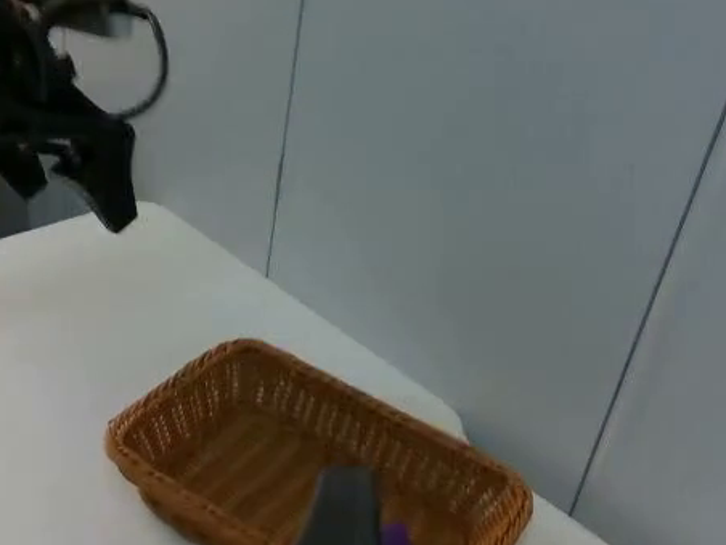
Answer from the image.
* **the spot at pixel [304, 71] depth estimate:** 94.9 centimeters
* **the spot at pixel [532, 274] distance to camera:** 83.7 centimeters
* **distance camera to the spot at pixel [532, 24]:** 76.5 centimeters
